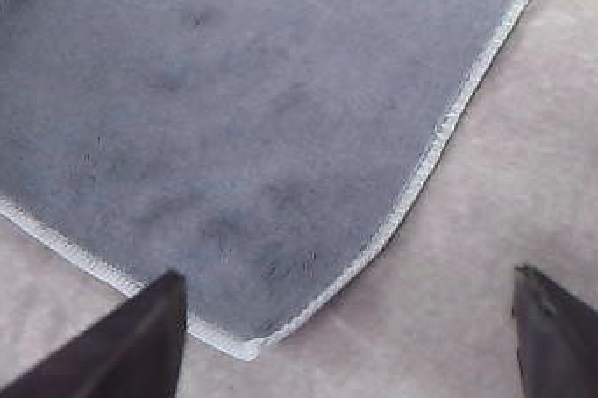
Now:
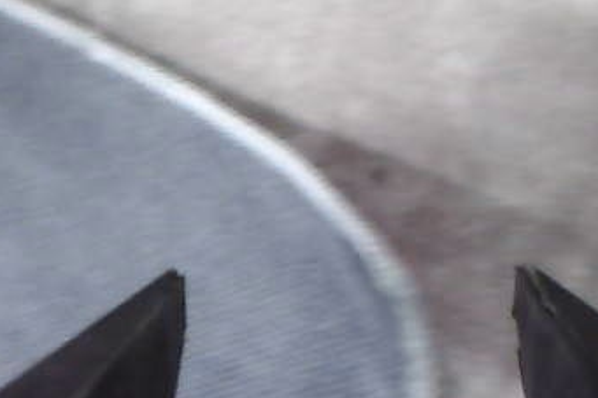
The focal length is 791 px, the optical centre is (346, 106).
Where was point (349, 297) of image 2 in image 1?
out of view
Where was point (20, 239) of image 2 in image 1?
out of view
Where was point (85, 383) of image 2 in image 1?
on the gripper
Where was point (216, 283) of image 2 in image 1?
out of view
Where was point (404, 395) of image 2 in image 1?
out of view
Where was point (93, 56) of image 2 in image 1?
out of view
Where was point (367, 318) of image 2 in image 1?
out of view
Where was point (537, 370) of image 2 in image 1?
on the gripper
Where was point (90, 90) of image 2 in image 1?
out of view
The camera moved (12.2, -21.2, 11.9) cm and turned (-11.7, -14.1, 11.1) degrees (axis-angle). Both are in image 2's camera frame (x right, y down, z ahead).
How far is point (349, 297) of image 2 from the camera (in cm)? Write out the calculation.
In image 1: out of view, so can't triangulate
Estimated depth ~ 16.7 cm
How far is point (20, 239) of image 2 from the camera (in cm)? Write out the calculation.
In image 1: out of view, so can't triangulate
Estimated depth ~ 22.6 cm
